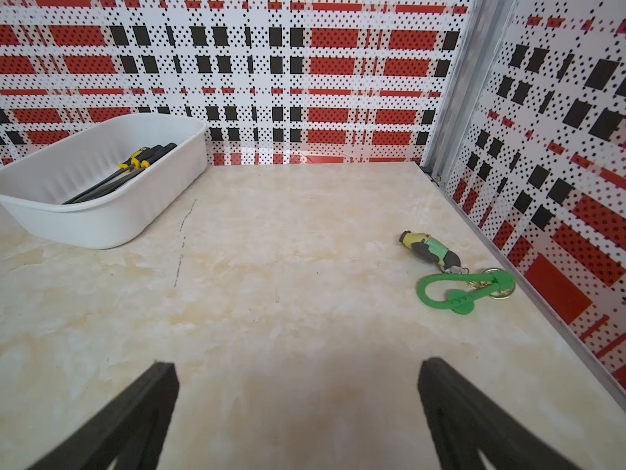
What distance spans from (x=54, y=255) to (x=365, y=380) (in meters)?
0.348

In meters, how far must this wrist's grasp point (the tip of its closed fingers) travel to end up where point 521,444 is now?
0.063

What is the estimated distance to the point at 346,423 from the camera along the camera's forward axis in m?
0.182

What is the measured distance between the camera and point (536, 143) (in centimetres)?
34.7

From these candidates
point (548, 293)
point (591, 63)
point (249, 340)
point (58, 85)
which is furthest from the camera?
point (58, 85)

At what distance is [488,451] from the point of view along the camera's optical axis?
7.4 centimetres

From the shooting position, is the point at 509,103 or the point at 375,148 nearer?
the point at 509,103

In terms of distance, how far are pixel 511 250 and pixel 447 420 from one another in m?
0.383

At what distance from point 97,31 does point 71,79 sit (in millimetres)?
87

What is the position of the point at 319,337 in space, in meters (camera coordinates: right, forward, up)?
(0.004, 0.227, -0.081)

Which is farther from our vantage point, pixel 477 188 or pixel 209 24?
pixel 477 188

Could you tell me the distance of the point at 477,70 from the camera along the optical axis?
413 millimetres

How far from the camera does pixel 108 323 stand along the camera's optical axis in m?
0.218

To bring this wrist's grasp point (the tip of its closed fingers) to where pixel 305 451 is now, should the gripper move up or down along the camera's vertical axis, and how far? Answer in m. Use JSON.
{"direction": "down", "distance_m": 0.078}

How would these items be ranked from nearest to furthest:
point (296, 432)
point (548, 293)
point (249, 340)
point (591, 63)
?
point (296, 432)
point (249, 340)
point (591, 63)
point (548, 293)

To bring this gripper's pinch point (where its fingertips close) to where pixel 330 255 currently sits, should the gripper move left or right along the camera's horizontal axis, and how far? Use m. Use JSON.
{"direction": "right", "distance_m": 0.027}

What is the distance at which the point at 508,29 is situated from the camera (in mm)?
372

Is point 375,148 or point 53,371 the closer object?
point 53,371

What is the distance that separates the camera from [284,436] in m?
0.173

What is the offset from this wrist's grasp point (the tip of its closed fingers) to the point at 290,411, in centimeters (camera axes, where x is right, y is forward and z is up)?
(-0.9, 8.8, -6.5)

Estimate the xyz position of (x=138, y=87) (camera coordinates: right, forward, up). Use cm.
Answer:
(-28.4, 40.1, 22.3)

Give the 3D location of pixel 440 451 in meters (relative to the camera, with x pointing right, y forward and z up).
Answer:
(0.047, 0.103, -0.075)

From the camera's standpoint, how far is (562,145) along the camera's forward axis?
319 mm

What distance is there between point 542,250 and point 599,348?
106 mm

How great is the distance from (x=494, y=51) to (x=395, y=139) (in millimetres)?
171

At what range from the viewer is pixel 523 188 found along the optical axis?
369 millimetres

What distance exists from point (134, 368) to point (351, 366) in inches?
6.65
